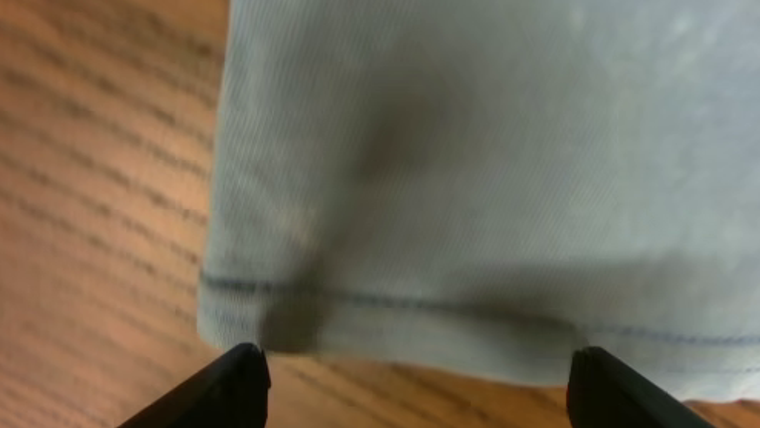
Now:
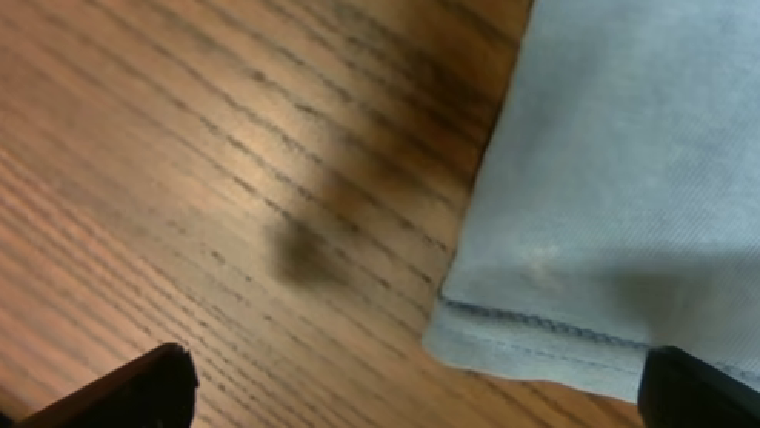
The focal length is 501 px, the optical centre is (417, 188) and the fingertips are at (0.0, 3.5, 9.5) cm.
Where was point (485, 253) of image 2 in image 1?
[236, 220]
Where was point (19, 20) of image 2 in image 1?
out of view
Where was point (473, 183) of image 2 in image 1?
[212, 144]
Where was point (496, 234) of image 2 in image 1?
[244, 198]
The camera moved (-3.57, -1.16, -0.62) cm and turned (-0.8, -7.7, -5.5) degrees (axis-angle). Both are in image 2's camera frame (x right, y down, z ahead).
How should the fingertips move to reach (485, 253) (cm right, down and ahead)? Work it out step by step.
In image 1: (236, 220)
Lens distortion: small
With the camera's turn undone = (236, 220) rotated by (0.8, 7.7, 5.5) degrees = (307, 198)
Shift in x = 307 − 485 = -178 px
Pixels from centre = 307 − 417 = -110 px
Depth = (focal length × move right − pixels from centre × move ahead) / shift = (501 × (-3.57) − (-110) × (-0.62)) / (-178) = (-1788.57 − 68.2) / (-178) = -1856.77 / (-178) = 10.4 cm
Right of the camera = (x − centre x) × depth / focal length = (485 − 417) × 10.4 / 501 = 1.4 cm
Down from the camera = (y − centre y) × depth / focal length = (253 − 188) × 10.4 / 501 = 1.3 cm
Offset = (right, down, depth) − fingertips = (1.4, 1.3, 10.4) − (0.0, 3.5, 9.5) = (1.4, -2.2, 0.9) cm
Between the fingers? no
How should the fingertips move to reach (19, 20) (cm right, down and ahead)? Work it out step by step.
In image 1: out of view, so can't triangulate
Depth ≈ 10.4 cm
Right of the camera = (x − centre x) × depth / focal length = (19 − 417) × 10.4 / 501 = -8.3 cm
Down from the camera = (y − centre y) × depth / focal length = (20 − 188) × 10.4 / 501 = -3.5 cm
Offset = (right, down, depth) − fingertips = (-8.3, -3.5, 10.4) − (0.0, 3.5, 9.5) = (-8.3, -7.0, 0.9) cm
Between the fingers? no
